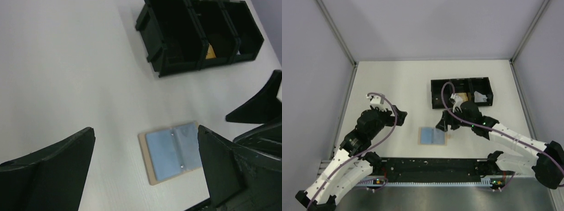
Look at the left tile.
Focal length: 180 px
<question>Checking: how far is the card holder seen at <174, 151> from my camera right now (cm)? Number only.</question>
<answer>38.3</answer>
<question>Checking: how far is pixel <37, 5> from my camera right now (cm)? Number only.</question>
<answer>37.6</answer>
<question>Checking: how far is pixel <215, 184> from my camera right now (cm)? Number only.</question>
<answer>10.7</answer>
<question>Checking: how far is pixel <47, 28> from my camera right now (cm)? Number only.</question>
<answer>36.9</answer>
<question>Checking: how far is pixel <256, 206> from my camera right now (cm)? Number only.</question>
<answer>6.9</answer>
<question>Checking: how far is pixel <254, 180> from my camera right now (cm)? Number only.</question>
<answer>6.9</answer>
